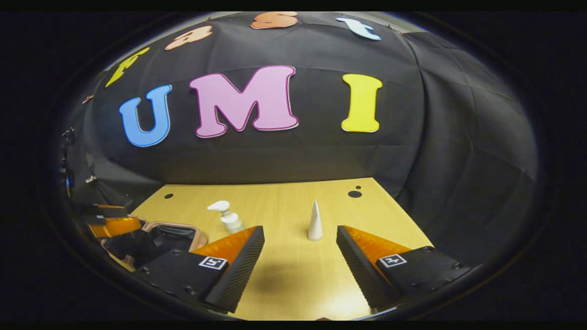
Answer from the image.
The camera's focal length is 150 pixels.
Identify the one closer to the camera: the point at column 222, row 181 or the point at column 183, row 116. Answer: The point at column 183, row 116.
depth of the point at column 250, row 72 Answer: 379 mm.
From the camera, how far is the point at column 373, row 126? Answer: 500 mm.
What's the camera depth reading for the point at column 276, row 145? Answer: 535 mm.
